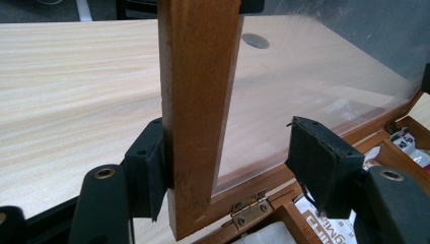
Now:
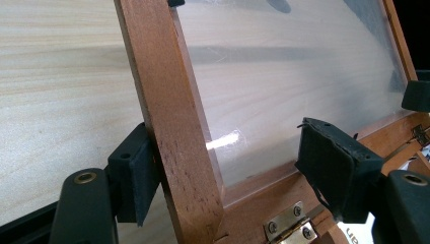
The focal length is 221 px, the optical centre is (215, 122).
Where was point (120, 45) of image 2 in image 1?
[126, 104]
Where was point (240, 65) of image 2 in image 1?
hidden
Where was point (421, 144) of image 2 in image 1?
[390, 133]
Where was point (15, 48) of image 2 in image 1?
[55, 120]
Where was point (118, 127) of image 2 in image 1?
hidden
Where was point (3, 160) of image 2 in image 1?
[51, 197]
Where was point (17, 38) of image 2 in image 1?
[56, 113]
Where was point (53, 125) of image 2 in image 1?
[82, 169]
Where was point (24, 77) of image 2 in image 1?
[61, 139]
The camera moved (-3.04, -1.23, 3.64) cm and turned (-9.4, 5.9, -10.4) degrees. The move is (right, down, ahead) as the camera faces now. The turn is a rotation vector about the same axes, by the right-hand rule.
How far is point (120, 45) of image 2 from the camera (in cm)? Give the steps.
Same point in image 1: (126, 104)
Lens distortion: small
With the camera's turn undone = (126, 104) rotated by (9.4, -5.9, 10.4) degrees = (103, 45)
Parallax in x = 103 - 120 = -17 px
Pixels from centre = 103 - 215 = -112 px
Depth = (focal length * move right - pixels from centre * move ahead) / parallax = (221 * (-3.04) - (-112) * 3.64) / (-17) = (-671.84 - (-407.68)) / (-17) = -264.16 / (-17) = 15.5 cm
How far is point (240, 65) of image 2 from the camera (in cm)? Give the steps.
Same point in image 1: hidden, so can't triangulate
Depth by eye ~ 21.1 cm
